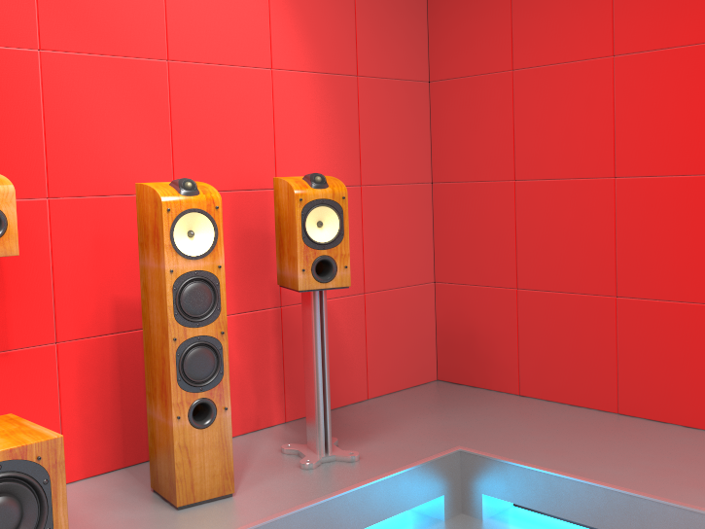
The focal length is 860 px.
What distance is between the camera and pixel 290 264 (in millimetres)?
3111

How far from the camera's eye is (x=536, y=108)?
3.83 m

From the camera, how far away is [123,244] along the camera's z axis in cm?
313

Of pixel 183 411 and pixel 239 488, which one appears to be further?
pixel 239 488

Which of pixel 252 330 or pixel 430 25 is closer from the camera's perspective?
pixel 252 330

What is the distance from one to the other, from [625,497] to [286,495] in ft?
3.60

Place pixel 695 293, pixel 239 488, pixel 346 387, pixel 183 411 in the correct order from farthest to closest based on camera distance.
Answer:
pixel 346 387
pixel 695 293
pixel 239 488
pixel 183 411

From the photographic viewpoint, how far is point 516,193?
3947 millimetres

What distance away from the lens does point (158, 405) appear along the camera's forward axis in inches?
111

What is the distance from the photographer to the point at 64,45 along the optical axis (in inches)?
116

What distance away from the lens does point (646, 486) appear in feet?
9.30

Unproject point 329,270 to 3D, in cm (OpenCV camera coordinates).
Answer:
(-8, 2, 312)

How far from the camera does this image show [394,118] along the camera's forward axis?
4092mm

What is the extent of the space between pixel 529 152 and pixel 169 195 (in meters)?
1.84

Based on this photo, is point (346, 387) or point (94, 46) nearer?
point (94, 46)

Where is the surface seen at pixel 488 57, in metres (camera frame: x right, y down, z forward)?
(0.63, -0.96, 3.99)

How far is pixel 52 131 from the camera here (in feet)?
9.59

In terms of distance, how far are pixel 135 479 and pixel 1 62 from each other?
149 centimetres

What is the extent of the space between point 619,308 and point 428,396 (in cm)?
99

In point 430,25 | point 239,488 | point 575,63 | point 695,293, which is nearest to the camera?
point 239,488

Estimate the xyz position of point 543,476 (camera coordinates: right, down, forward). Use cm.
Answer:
(66, 74, 302)

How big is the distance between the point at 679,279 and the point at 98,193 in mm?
2251

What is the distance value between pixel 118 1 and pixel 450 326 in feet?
7.24
